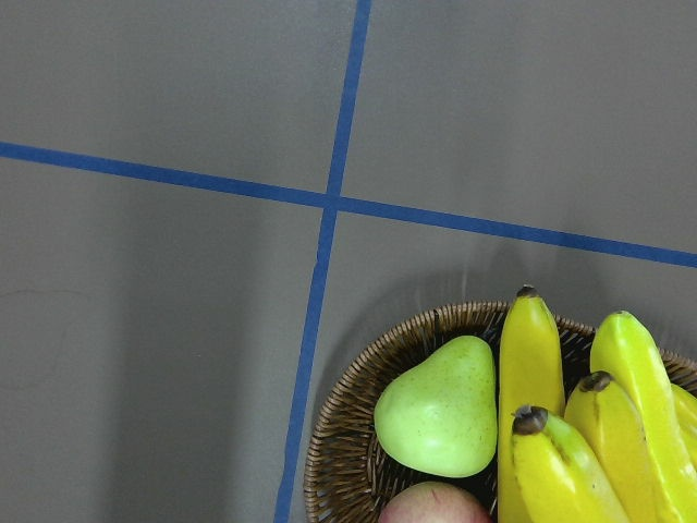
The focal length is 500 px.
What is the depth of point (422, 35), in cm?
35.7
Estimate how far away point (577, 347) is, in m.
0.34
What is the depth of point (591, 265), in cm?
36.7
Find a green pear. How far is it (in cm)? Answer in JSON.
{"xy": [437, 411], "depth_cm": 29.1}
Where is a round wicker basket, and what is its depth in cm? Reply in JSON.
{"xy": [352, 478], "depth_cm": 34.6}
